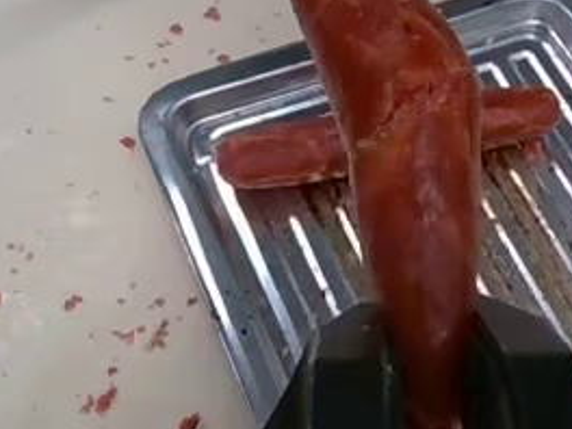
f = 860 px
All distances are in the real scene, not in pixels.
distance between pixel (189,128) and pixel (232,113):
1.2cm
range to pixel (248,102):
23.4cm
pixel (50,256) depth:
22.1cm
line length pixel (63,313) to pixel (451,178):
14.1cm
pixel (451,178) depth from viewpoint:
9.5cm
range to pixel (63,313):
21.3cm
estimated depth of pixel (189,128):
23.3cm
